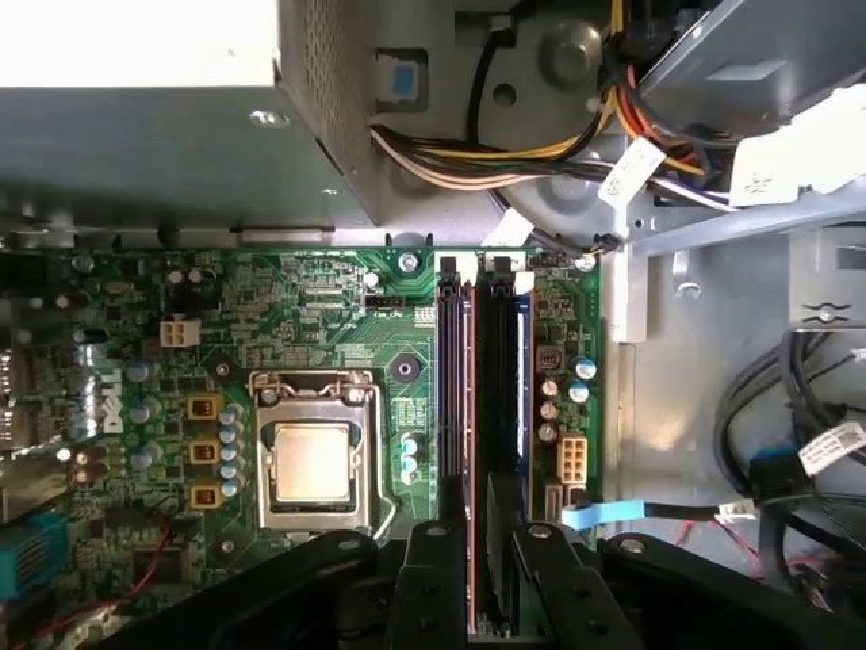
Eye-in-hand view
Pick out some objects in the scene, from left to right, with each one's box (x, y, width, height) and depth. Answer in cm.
1. green motherboard: [14, 249, 588, 369]; 21.3 cm
2. multicolored wire bundle: [371, 0, 365, 211]; 21.1 cm
3. black cable: [375, 125, 132, 28]; 20.2 cm
4. black cable: [465, 31, 40, 114]; 22.2 cm
5. black cable: [530, 226, 59, 33]; 21.6 cm
6. black cable: [553, 111, 49, 50]; 20.6 cm
7. black cable: [644, 502, 75, 19]; 21.4 cm
8. black cable: [712, 333, 117, 164]; 22.8 cm
9. black cable: [758, 508, 39, 85]; 20.4 cm
10. black cable: [759, 492, 107, 17]; 20.5 cm
11. black cable: [779, 332, 87, 134]; 20.8 cm
12. black cable: [786, 513, 80, 48]; 22.4 cm

